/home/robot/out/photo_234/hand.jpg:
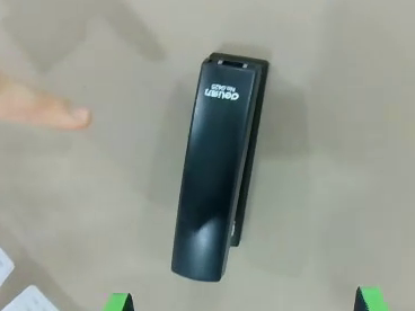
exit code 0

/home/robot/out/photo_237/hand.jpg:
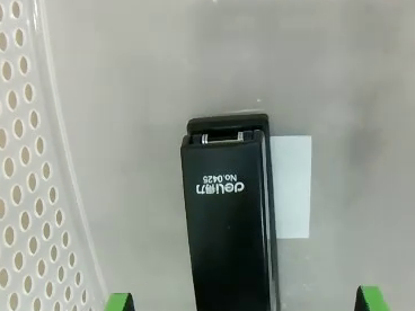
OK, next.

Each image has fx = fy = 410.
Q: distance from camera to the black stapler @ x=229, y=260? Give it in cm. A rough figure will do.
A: 14
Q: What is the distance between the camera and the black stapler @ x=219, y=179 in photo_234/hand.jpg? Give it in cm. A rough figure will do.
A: 20
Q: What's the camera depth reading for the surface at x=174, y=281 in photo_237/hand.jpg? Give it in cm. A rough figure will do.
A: 20
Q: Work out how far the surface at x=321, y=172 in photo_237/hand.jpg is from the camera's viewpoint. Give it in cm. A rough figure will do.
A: 17
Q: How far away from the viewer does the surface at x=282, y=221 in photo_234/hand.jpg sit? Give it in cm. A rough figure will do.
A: 25
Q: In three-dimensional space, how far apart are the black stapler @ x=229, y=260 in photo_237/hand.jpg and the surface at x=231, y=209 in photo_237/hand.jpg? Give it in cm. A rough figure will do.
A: 2
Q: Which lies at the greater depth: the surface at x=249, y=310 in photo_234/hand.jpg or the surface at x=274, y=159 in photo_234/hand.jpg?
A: surface at x=249, y=310 in photo_234/hand.jpg
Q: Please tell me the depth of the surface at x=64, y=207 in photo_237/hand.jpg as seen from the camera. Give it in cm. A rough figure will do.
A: 19
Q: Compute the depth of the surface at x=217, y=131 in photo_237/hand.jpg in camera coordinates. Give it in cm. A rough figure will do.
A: 15
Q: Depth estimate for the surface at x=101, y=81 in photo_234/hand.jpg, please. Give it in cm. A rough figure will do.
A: 25
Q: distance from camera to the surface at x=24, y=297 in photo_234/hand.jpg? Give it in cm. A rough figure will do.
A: 31
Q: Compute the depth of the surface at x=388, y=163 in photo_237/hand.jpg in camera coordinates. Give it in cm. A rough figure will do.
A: 16
